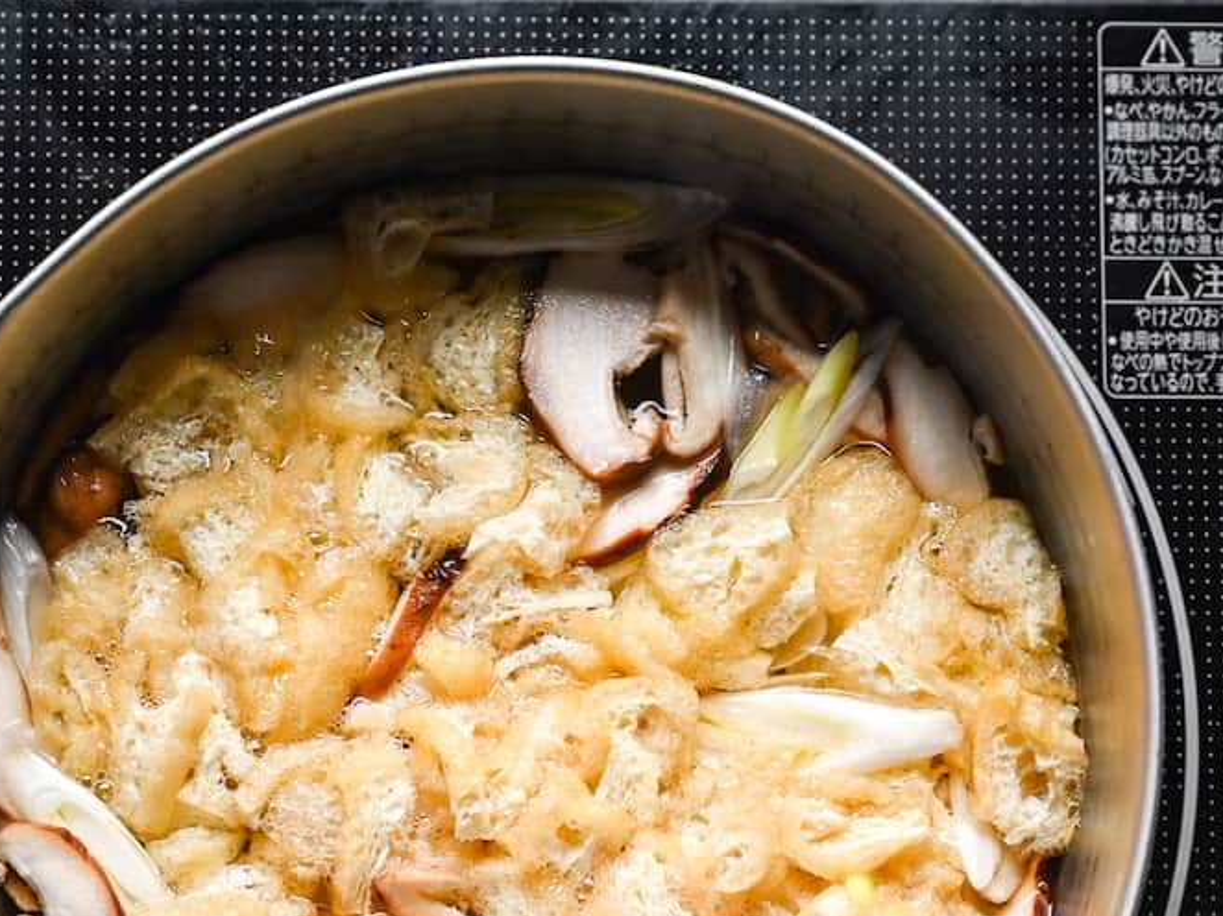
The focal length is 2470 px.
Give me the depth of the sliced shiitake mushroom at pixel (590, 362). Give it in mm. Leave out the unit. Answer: 420
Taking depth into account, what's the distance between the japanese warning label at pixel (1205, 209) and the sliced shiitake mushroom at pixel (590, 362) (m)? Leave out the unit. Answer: 0.109
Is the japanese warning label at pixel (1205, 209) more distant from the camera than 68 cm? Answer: nope
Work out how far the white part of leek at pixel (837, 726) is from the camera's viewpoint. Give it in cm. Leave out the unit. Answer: 40.8
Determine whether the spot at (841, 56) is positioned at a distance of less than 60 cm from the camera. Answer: yep
